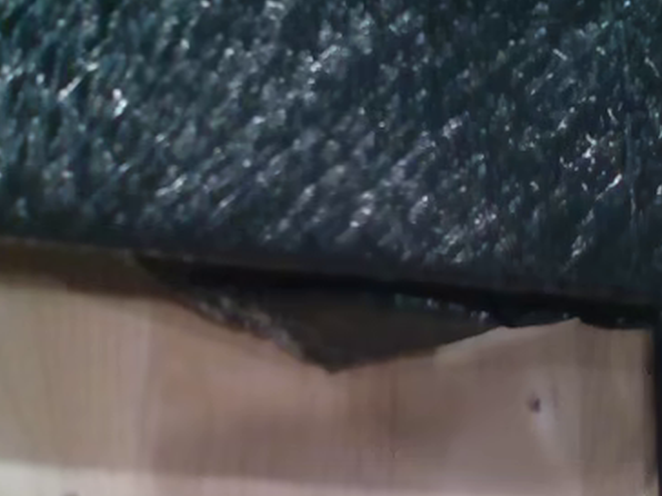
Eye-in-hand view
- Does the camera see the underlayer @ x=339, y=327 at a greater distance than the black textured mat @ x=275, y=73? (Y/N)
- Y
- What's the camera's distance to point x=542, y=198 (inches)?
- 9.2 inches
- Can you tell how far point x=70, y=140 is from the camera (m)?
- 0.214 meters
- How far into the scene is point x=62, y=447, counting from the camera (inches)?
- 11.2 inches
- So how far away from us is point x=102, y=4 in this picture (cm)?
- 22.3 centimeters
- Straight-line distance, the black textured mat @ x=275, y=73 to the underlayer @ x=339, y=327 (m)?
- 0.073 meters
